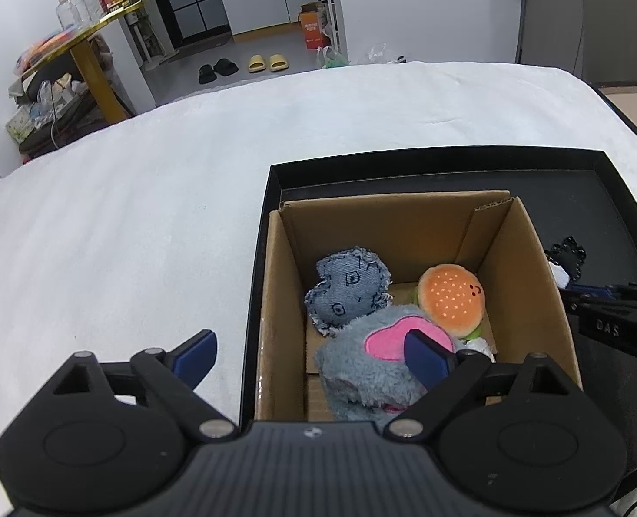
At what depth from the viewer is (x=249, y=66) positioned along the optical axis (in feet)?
5.278

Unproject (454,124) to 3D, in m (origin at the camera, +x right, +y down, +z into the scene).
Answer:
(0.186, -0.181, 0.387)

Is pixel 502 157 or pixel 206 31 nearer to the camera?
pixel 502 157

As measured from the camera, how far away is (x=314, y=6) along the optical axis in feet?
5.097

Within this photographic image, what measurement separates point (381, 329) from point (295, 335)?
5.7 cm

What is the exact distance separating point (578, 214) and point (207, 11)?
3148 millimetres

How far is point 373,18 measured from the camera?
111.0 centimetres

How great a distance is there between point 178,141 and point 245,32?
88.94 inches

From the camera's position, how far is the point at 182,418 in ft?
0.199

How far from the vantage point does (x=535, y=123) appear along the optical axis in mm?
369

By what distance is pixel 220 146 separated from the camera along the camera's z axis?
429 mm

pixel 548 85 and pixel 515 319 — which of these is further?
pixel 548 85

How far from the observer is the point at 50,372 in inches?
9.79

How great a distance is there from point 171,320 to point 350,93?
419 millimetres

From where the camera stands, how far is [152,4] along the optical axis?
1.935 m

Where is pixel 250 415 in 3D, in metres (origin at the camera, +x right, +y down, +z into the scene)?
(-0.045, 0.106, 0.196)

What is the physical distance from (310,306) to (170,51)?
3197 mm

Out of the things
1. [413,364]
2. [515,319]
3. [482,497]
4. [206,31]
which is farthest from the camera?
[206,31]

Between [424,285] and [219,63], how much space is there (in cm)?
201.8

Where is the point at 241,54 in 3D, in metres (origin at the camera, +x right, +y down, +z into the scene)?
(-0.524, -1.410, 1.863)

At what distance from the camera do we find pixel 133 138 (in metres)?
0.510

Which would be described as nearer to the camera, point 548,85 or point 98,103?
point 548,85

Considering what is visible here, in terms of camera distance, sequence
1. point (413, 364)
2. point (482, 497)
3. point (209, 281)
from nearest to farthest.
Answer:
1. point (482, 497)
2. point (413, 364)
3. point (209, 281)
